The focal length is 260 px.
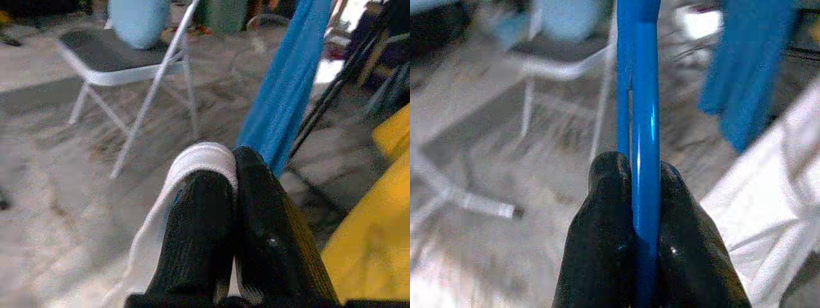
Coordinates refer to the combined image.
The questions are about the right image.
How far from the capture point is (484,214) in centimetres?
93.6

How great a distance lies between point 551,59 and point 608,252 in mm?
930

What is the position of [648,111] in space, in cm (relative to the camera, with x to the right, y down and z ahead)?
(0.7, -1.0, 6.5)

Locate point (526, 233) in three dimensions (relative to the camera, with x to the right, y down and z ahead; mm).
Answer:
(-309, 271, 874)

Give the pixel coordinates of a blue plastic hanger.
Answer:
(644, 121)

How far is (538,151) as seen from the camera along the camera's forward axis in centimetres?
114.7

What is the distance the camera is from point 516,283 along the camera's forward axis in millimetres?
771

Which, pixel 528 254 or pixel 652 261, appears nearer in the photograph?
pixel 652 261

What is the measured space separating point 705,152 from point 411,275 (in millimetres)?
1102

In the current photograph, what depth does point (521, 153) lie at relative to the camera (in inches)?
45.14

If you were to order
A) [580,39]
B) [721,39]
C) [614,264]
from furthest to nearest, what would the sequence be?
[580,39] → [721,39] → [614,264]

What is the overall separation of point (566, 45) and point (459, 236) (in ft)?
2.541

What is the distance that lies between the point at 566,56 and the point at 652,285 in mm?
934

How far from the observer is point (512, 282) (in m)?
0.775

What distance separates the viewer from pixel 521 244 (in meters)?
0.850

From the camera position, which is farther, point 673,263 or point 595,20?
point 595,20

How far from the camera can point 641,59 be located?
0.224 ft

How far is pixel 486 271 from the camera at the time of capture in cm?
80.4
